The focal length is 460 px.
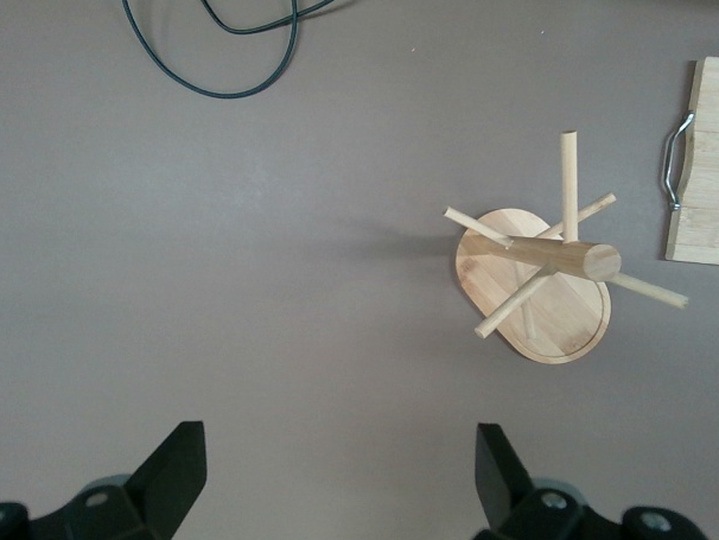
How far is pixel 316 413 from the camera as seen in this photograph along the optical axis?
0.604 meters

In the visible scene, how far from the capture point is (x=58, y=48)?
57.3 cm

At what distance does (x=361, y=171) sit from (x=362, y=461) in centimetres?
37.8

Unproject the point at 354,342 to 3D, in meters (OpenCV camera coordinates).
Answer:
(-0.007, 0.093, 0.593)

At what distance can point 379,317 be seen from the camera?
58.9cm

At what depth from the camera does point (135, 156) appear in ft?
1.908

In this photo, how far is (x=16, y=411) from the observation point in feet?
2.029

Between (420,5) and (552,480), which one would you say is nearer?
(420,5)

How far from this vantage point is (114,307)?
601 millimetres

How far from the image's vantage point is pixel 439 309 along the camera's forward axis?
58.5cm

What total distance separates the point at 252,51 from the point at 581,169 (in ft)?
1.412

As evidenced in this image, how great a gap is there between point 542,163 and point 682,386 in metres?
0.344

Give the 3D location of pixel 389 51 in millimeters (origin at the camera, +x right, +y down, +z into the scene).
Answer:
(37, -265, 559)

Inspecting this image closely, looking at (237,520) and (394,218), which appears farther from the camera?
(237,520)

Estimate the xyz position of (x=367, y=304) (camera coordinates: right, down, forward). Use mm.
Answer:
(10, 44, 588)

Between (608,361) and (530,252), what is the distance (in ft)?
0.988

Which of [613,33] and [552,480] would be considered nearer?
[613,33]

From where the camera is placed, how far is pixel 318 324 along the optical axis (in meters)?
0.593

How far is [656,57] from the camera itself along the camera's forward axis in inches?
21.51

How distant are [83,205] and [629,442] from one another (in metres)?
0.772

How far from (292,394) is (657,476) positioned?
49.7 centimetres
